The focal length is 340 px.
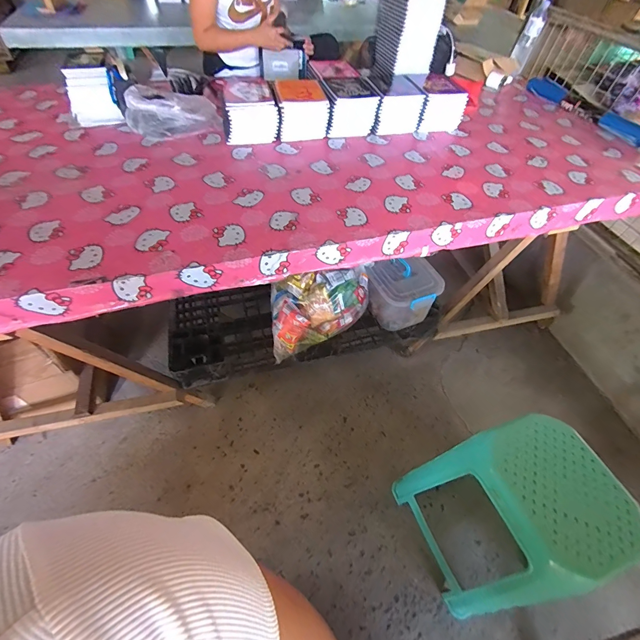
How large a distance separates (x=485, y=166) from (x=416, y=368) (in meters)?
0.924

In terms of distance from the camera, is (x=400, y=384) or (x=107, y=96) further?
(x=400, y=384)

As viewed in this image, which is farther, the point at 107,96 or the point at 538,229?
the point at 107,96

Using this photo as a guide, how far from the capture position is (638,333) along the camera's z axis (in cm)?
144.7

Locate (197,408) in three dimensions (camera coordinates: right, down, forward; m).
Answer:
(-0.521, 0.376, 1.430)

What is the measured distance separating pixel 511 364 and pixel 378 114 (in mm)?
1412

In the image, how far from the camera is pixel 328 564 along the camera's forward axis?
1.141 meters

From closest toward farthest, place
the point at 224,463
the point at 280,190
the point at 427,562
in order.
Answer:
the point at 280,190 < the point at 427,562 < the point at 224,463

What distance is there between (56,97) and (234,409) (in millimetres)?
1418

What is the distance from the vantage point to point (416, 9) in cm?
118.4

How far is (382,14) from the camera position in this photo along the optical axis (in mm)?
1280

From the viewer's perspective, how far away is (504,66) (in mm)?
1506

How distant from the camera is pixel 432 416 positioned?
1496mm

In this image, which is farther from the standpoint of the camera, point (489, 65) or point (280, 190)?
point (489, 65)

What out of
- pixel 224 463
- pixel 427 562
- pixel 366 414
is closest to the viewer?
pixel 427 562

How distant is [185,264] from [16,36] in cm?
217.1

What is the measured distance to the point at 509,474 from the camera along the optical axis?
2.502 feet

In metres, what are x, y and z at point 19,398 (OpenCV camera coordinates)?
(-1.046, 0.273, 1.176)

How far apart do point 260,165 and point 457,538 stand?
1.478m

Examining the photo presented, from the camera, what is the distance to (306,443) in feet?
4.604

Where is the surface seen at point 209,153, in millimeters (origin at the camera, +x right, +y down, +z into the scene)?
(-356, -535, 1081)

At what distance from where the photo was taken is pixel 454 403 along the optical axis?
1.554 meters

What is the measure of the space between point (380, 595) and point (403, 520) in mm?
237
